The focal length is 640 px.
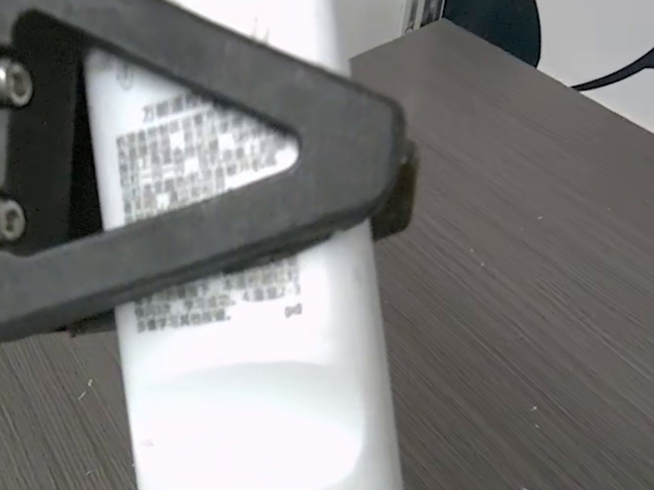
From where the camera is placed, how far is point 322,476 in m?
0.102

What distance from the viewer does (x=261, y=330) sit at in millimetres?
105

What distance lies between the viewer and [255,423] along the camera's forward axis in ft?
0.345

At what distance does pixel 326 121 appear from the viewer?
10.0 cm

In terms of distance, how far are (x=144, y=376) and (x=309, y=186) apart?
44mm

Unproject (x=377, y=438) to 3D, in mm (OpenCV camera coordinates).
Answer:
(7, 30, 105)

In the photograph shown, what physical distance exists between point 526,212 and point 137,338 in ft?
1.608

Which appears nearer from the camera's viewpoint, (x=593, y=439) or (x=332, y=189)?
(x=332, y=189)

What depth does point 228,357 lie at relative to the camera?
0.106m

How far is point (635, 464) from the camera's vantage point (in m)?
0.408

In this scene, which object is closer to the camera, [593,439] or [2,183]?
[2,183]

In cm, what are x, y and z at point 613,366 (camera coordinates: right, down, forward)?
(18.0, 7.8, 45.8)

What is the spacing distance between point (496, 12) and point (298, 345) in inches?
28.62

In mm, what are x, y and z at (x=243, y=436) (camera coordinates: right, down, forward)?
(-15, 31, 105)

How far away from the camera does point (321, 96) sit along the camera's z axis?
0.100 m

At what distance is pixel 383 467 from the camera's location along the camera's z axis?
4.17 inches

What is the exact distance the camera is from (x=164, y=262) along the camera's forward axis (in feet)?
0.326

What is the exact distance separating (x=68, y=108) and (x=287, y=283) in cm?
5.0

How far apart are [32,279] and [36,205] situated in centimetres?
1.4

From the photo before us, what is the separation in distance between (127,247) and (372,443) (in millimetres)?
50
